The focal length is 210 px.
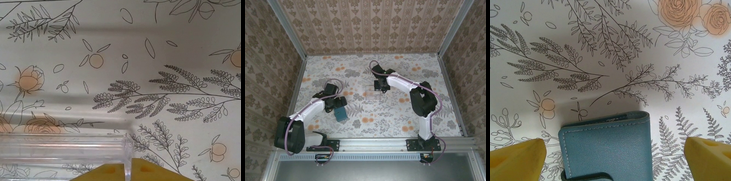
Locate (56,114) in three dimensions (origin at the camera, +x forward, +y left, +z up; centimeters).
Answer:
(14.7, 4.4, -1.6)

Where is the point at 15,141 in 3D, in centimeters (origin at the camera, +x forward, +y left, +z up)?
(15.2, 7.5, -3.6)

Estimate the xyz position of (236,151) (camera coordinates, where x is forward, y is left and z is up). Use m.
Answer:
(0.139, -0.077, -0.040)

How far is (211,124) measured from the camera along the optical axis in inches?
5.43

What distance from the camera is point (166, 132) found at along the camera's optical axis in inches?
5.57

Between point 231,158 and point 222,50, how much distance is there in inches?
2.81

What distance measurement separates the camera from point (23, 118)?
14.9 centimetres

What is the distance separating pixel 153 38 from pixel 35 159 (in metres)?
0.114

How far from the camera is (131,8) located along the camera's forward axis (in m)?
0.130

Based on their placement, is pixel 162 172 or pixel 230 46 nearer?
pixel 162 172

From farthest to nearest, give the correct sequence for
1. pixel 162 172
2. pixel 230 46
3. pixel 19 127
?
pixel 19 127
pixel 230 46
pixel 162 172

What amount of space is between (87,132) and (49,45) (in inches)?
2.48

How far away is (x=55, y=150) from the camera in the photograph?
14.7 cm

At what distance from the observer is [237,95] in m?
0.133

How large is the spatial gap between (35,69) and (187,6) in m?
0.104

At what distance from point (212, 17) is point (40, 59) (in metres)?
0.112

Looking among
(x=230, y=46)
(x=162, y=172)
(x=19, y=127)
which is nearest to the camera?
(x=162, y=172)

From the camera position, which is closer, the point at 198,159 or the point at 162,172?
the point at 162,172

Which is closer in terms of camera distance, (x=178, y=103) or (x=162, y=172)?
(x=162, y=172)

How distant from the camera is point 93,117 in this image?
0.145 metres

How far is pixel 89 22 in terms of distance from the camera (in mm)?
134

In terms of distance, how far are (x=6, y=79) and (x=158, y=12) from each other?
11.0cm

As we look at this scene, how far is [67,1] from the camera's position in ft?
0.436
